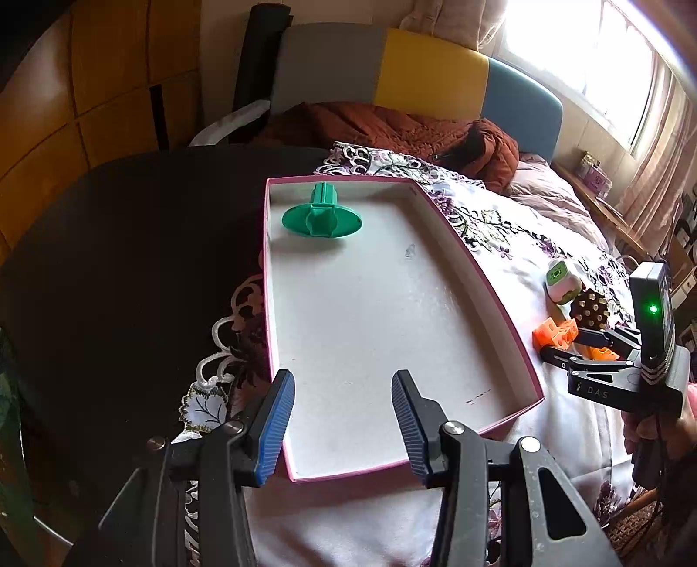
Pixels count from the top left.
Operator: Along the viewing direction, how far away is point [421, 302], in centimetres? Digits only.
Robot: 23.1
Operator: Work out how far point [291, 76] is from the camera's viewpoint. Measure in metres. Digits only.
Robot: 0.683
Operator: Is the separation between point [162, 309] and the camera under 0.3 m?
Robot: yes
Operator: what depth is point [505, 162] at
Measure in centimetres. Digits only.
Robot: 55.7
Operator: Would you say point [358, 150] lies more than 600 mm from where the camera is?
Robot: no
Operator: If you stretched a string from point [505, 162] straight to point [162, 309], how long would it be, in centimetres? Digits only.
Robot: 80.3
